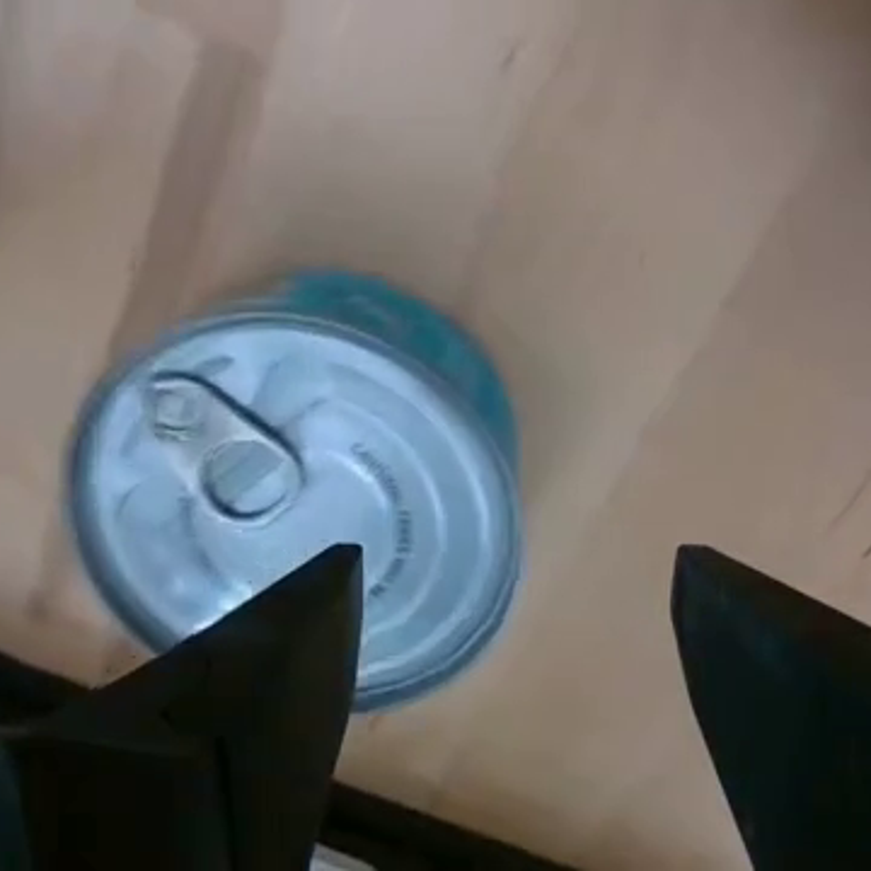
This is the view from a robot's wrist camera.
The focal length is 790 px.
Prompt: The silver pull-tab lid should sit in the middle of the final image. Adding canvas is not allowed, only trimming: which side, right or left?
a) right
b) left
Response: a

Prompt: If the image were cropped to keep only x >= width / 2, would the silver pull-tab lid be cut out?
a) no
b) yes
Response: b

